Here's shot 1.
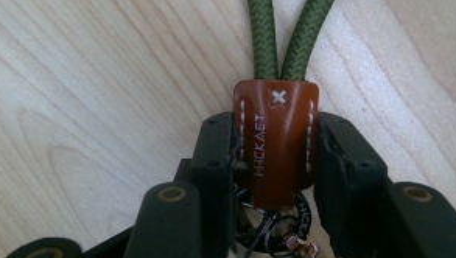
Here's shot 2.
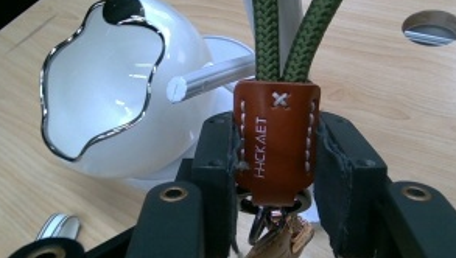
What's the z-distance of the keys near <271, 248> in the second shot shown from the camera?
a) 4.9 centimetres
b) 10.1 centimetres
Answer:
b) 10.1 centimetres
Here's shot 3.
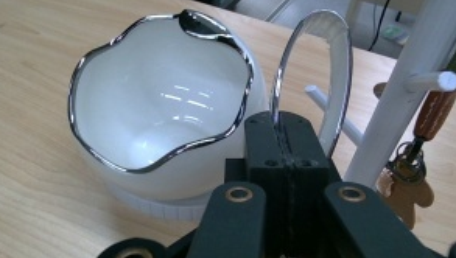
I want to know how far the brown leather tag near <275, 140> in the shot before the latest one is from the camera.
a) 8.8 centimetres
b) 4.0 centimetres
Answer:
a) 8.8 centimetres
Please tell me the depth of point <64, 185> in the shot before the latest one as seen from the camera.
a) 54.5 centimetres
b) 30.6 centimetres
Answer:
b) 30.6 centimetres
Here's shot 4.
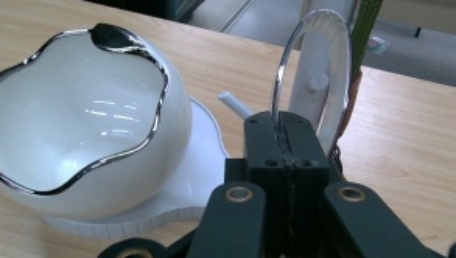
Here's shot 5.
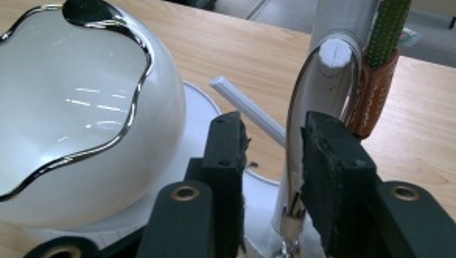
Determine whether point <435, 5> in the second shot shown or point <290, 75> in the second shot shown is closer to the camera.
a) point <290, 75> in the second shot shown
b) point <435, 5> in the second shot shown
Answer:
a) point <290, 75> in the second shot shown
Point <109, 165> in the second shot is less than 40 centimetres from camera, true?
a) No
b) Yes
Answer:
b) Yes
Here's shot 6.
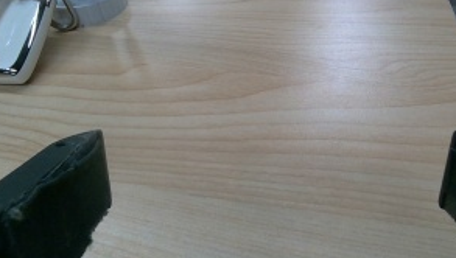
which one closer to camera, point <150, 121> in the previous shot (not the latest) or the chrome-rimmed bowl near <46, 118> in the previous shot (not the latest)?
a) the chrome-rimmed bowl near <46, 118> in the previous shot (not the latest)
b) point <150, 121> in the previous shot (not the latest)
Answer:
b) point <150, 121> in the previous shot (not the latest)
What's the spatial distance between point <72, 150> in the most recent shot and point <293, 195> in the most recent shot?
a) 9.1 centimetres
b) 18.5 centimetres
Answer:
a) 9.1 centimetres
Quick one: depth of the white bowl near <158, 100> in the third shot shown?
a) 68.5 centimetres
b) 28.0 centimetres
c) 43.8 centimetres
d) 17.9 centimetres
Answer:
b) 28.0 centimetres
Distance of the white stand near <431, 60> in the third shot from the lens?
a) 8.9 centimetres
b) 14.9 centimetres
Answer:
b) 14.9 centimetres
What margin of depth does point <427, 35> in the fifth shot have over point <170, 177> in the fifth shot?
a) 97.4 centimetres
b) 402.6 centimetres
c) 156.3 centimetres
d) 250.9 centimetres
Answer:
c) 156.3 centimetres
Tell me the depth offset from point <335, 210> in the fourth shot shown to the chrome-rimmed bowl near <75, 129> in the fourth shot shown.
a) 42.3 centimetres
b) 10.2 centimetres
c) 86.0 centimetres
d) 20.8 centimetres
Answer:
d) 20.8 centimetres
